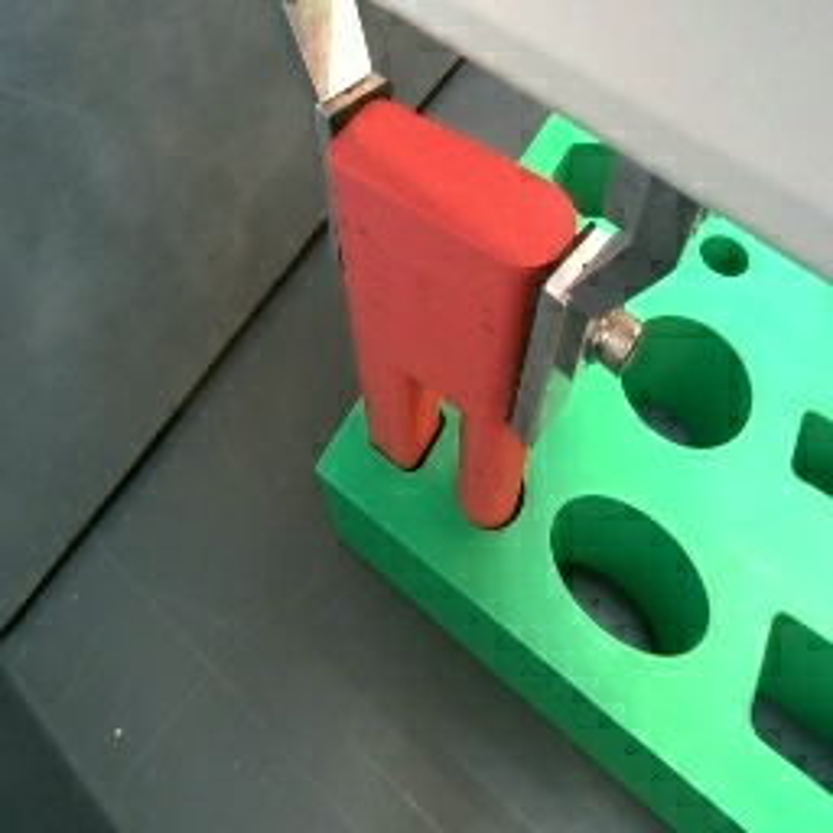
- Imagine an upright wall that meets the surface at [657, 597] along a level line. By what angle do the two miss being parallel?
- 3°
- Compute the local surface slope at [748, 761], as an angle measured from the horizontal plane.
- 0°
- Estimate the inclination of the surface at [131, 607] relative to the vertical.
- 90°
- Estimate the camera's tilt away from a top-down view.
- 35°
